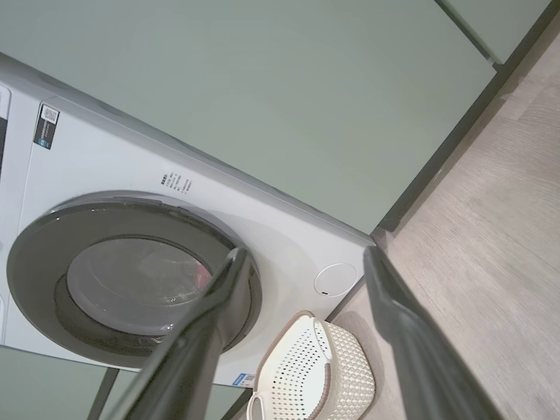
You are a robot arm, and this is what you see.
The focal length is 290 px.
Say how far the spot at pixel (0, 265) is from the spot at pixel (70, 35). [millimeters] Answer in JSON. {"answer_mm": 475}
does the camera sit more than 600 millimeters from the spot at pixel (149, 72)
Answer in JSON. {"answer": false}
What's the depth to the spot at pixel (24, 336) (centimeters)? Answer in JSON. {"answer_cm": 69.3}
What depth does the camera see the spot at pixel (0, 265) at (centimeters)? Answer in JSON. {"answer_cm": 59.7}
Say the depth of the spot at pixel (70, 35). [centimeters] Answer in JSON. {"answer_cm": 44.9}
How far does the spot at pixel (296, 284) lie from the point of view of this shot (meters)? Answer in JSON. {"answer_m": 0.718}
